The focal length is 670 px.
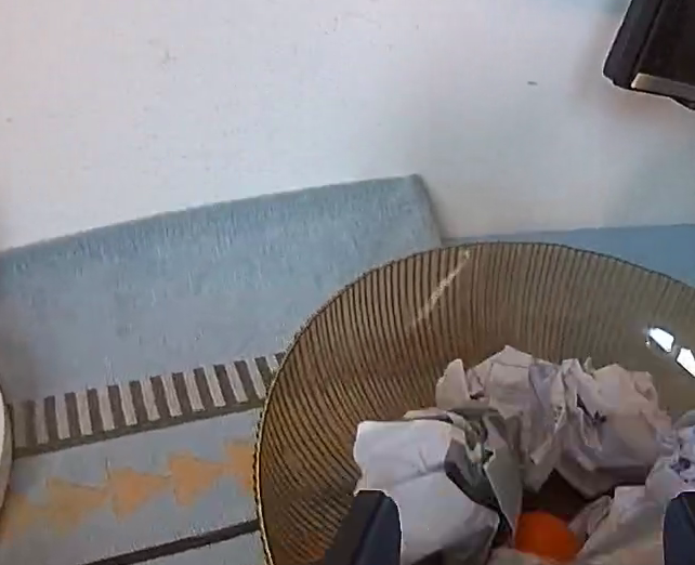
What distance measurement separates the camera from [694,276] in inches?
18.58

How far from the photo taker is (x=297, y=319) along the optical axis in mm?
344

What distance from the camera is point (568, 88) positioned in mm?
397

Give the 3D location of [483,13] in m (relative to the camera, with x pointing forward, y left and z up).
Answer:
(0.340, -0.067, 0.149)

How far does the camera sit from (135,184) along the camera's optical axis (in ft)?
1.076

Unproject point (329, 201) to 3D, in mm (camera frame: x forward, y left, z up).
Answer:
(375, 11, 45)

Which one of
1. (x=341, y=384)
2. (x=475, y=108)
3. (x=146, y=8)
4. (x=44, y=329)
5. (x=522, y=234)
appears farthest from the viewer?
(x=522, y=234)

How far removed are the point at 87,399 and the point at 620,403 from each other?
0.766ft

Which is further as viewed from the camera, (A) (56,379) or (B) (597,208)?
(B) (597,208)

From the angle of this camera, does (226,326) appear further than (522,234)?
No

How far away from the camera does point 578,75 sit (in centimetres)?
39.2

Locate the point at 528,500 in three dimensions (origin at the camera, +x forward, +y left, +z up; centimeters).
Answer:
(24.0, -6.8, -8.4)

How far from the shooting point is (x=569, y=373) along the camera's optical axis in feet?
0.868

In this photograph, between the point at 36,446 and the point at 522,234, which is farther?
the point at 522,234

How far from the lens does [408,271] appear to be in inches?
10.82

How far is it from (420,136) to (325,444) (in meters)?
0.214

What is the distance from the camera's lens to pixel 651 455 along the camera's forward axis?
0.245 meters

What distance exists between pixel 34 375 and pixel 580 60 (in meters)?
0.355

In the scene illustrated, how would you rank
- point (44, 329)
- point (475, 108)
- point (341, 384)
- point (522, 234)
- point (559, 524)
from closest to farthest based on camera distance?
point (559, 524) → point (341, 384) → point (44, 329) → point (475, 108) → point (522, 234)

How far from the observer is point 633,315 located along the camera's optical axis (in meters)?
0.302

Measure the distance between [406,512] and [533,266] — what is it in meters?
0.142

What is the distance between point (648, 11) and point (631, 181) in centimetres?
24.4

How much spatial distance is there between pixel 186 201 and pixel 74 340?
0.093 meters
